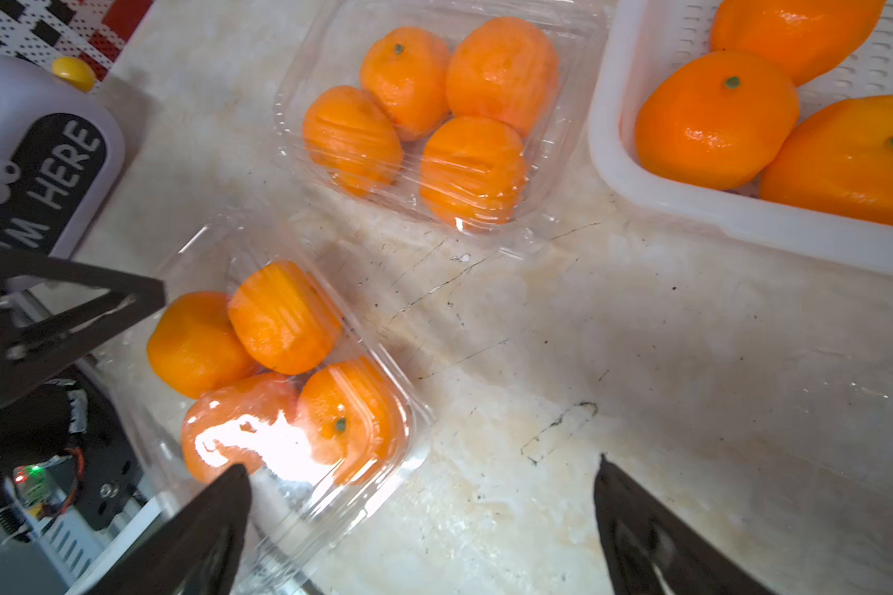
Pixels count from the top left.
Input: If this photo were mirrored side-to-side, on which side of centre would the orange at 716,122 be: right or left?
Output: left
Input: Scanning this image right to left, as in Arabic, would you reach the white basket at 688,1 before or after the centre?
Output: before
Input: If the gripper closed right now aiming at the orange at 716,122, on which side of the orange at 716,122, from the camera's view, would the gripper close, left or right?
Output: left
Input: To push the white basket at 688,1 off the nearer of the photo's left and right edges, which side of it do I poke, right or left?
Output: left
